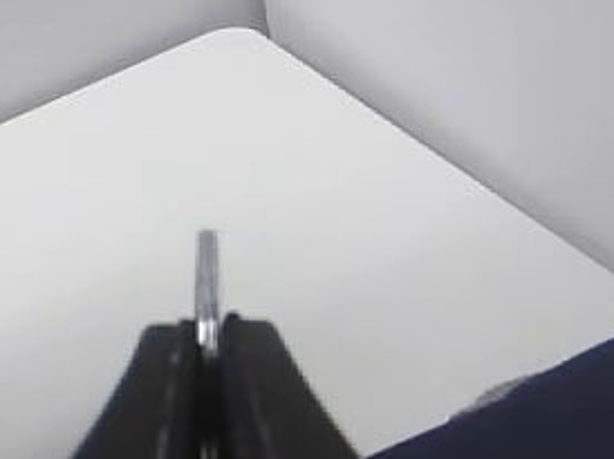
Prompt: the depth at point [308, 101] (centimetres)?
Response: 72.8 centimetres

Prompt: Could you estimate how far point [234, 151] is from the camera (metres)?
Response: 0.696 metres

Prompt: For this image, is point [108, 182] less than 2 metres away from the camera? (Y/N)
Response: Y

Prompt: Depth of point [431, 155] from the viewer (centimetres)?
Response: 65.5 centimetres

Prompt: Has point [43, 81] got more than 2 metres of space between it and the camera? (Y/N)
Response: N

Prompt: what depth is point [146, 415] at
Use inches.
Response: 3.7 inches

